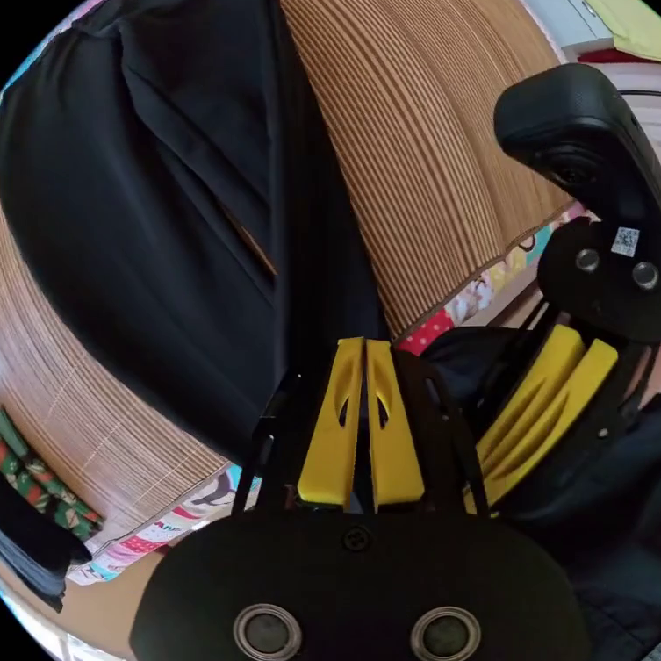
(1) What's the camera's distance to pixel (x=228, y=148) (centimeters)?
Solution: Approximately 21.6 centimeters.
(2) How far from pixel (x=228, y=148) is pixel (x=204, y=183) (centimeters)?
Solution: Approximately 4.5 centimeters.
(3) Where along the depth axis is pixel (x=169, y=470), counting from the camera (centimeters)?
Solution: Approximately 30.8 centimeters.
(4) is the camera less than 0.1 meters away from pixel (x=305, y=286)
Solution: No.
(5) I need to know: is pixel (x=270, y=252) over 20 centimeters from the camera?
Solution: Yes.
